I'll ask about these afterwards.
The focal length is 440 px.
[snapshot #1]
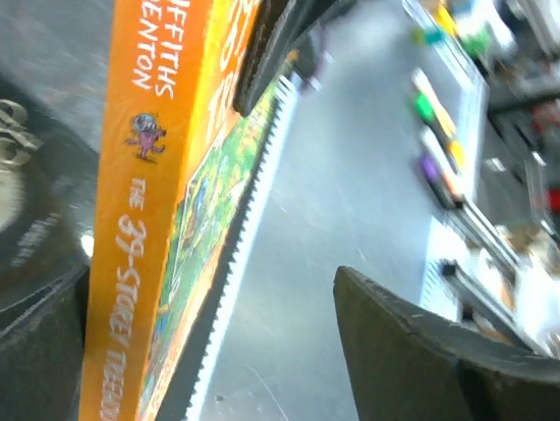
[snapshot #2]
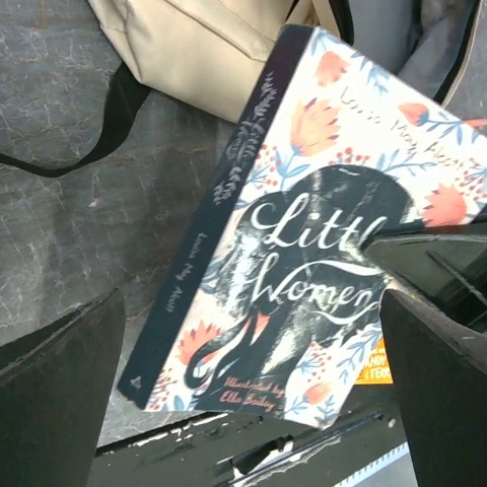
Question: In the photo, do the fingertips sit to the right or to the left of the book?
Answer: left

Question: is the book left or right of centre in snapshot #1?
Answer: left

